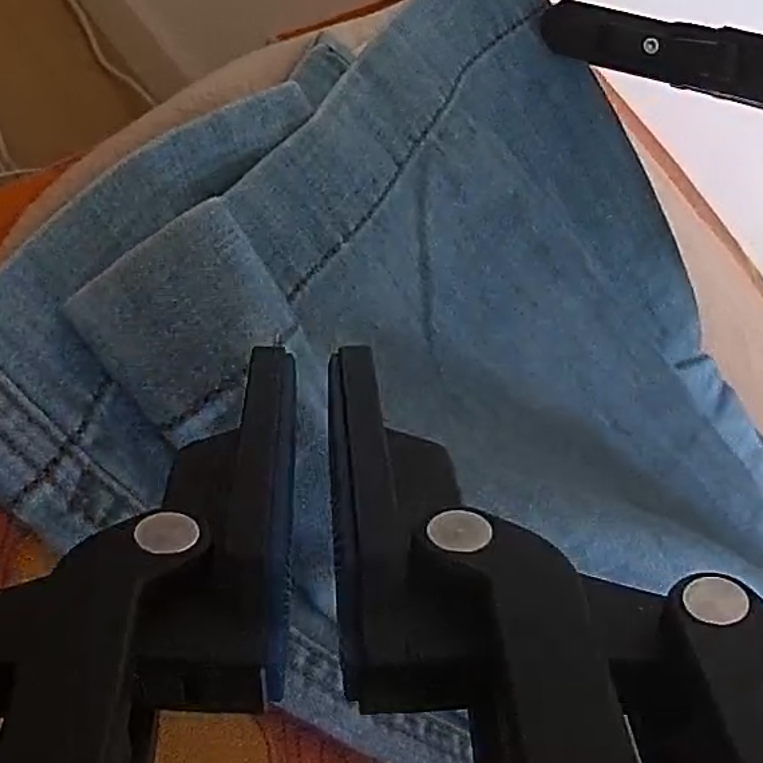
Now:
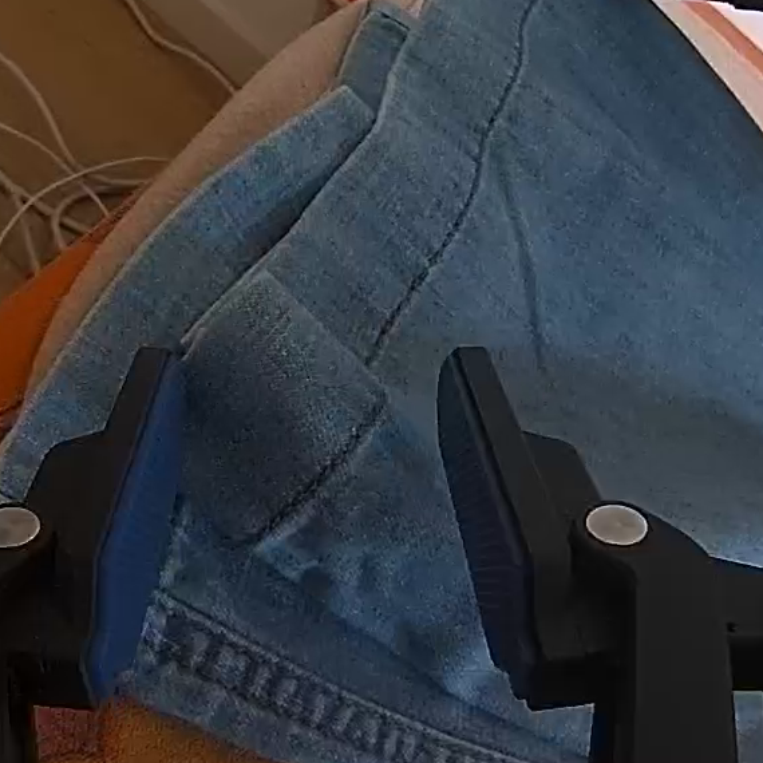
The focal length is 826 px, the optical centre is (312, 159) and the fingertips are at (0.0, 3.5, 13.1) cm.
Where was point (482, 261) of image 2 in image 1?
[388, 250]
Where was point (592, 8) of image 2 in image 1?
[536, 68]
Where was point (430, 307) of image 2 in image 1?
[338, 277]
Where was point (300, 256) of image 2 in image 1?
[236, 210]
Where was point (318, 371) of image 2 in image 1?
[248, 306]
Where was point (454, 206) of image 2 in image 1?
[370, 198]
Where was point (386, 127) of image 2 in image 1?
[322, 121]
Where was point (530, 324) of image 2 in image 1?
[423, 314]
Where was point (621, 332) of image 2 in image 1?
[508, 339]
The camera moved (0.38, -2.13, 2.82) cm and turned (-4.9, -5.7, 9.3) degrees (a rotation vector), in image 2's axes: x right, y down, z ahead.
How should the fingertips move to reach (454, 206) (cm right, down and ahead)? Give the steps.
Match in image 1: (370, 198)
Lens distortion: small
With the camera's turn undone = (370, 198) rotated by (4.9, 5.7, -9.3) degrees = (453, 111)
Parallax in y = 111 - 206 = -95 px
Pixels from centre = 111 - 159 = -48 px
Depth = (focal length * move down - pixels from centre * move ahead) / parallax = (826 * (-2.13) - (-48) * 2.82) / (-95) = (-1759.38 - (-135.36)) / (-95) = -1624.02 / (-95) = 17.1 cm
Right of the camera = (x - centre x) * depth / focal length = (454 - 312) * 17.1 / 826 = 2.9 cm
Down from the camera = (y - centre y) * depth / focal length = (206 - 159) * 17.1 / 826 = 1.0 cm
Offset = (right, down, depth) - fingertips = (2.9, 1.0, 17.1) - (0.0, 3.5, 13.1) = (2.9, -2.5, 4.0) cm
Would closing now pinch that exact spot? no
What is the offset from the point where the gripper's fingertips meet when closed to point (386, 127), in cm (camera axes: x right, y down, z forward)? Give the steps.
Match in image 1: (322, 121)
Lens distortion: small
With the camera's turn undone = (322, 121) rotated by (4.9, 5.7, -9.3) degrees = (392, 42)
Parallax in y = 42 - 127 = -85 px
Pixels from centre = 42 - 159 = -117 px
Depth = (focal length * move down - pixels from centre * move ahead) / parallax = (826 * (-2.13) - (-117) * 2.82) / (-85) = (-1759.38 - (-329.94)) / (-85) = -1429.44 / (-85) = 16.8 cm
Right of the camera = (x - centre x) * depth / focal length = (386 - 312) * 16.8 / 826 = 1.5 cm
Down from the camera = (y - centre y) * depth / focal length = (127 - 159) * 16.8 / 826 = -0.7 cm
Offset = (right, down, depth) - fingertips = (1.5, -0.7, 16.8) - (0.0, 3.5, 13.1) = (1.5, -4.2, 3.7) cm
Would closing now pinch that exact spot? no
